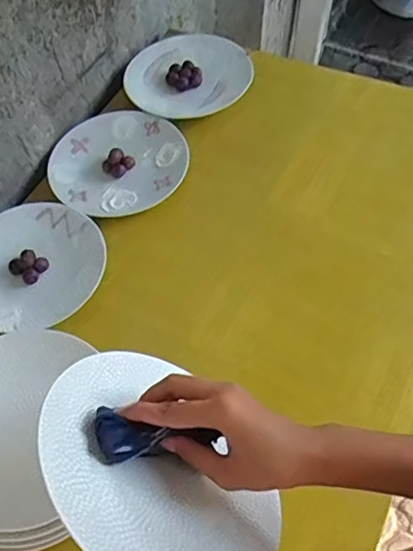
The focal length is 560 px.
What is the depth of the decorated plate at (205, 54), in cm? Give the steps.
Edge pixels: (122, 82), (254, 71)
Real size ≈ 21.6 cm
Apparent size = sqrt((254 - 122)^2 + (82 - 71)^2) = 132 px
Distance from the camera = focal length * real size / apparent size = 560 * 21.6 / 132 = 91.6 cm
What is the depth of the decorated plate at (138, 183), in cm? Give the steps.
Edge pixels: (47, 165), (189, 165)
Real size ≈ 21.0 cm
Apparent size = 189 - 47 = 142 px
Distance from the camera = focal length * real size / apparent size = 560 * 21.0 / 142 = 82.8 cm
